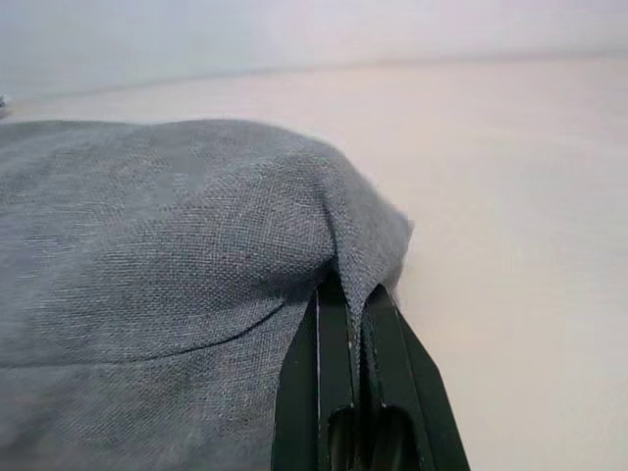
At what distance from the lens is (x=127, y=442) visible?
3.99 inches

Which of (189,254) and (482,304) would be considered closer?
(189,254)

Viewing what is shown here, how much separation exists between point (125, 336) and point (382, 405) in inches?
2.55

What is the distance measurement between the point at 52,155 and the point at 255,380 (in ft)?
0.381

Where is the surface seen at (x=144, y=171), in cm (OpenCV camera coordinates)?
(-5.6, -2.0, 13.4)

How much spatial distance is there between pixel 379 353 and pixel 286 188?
0.047 m

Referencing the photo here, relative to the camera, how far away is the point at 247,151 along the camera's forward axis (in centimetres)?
13.3

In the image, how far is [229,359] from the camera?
100 mm

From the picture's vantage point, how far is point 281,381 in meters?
0.072

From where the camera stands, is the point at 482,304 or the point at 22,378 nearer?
the point at 22,378

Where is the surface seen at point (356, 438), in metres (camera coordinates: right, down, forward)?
(0.008, 0.037, 0.071)

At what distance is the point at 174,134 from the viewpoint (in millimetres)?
154

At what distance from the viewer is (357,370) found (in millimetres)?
75

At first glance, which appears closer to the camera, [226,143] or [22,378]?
[22,378]

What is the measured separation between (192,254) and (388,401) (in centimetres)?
5.4

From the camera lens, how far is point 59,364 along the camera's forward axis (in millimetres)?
101

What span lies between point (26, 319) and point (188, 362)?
0.043 m

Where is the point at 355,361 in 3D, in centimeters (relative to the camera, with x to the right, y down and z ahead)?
(0.8, 2.5, 7.6)

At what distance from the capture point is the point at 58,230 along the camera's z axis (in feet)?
0.394

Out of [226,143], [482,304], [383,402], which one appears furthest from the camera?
[482,304]

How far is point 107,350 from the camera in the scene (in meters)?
0.098

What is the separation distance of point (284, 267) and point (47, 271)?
0.215 ft

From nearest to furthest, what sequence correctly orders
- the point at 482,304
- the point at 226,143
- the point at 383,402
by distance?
the point at 383,402 < the point at 226,143 < the point at 482,304
